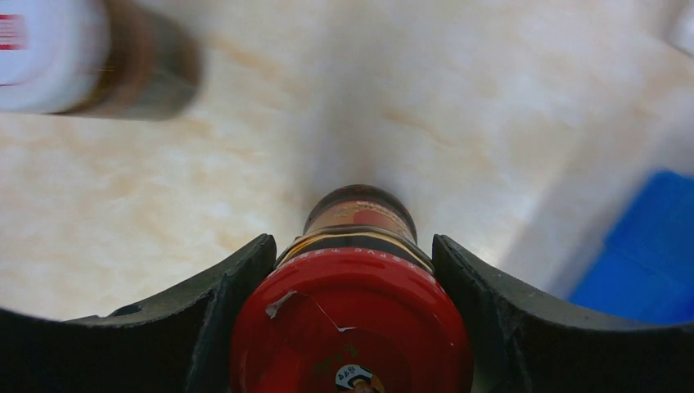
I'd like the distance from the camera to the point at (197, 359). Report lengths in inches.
2.8 in
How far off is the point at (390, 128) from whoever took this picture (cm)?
21.2 cm
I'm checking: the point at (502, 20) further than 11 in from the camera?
No
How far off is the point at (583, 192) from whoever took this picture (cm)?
21.3 cm
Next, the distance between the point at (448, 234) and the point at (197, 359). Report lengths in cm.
17.7 cm
